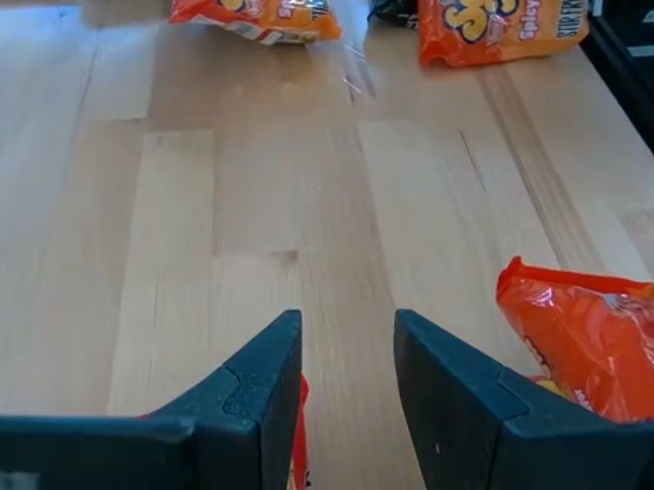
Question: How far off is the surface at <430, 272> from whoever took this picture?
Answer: About 243 millimeters

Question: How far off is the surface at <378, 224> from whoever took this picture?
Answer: About 259 millimeters

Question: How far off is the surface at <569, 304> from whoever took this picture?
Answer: About 147 millimeters

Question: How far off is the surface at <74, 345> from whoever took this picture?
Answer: About 213 millimeters

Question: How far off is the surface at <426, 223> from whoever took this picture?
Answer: About 260 millimeters

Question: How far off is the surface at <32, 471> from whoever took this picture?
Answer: About 35 millimeters

